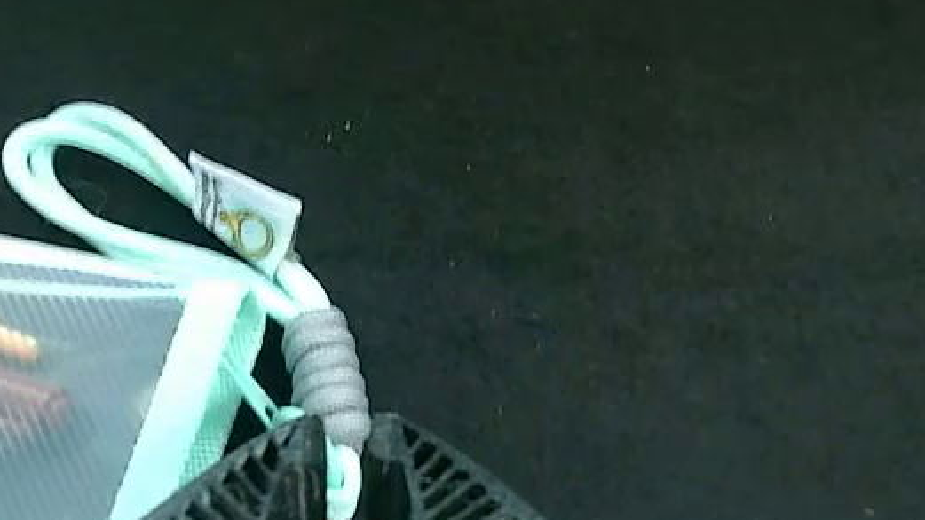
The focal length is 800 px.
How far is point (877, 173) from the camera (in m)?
0.217
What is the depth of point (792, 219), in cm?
21.0
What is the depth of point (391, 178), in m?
0.219
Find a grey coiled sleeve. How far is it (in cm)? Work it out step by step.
Pixel: (325, 362)
Endpoints: (291, 394), (362, 376)
Size in the image = √((362 − 291)² + (394 − 376)²) = 73 px
Real size ≈ 1.5 cm
Distance = focal length × real size / size in the image = 800 × 1.5 / 73 = 16.4 cm
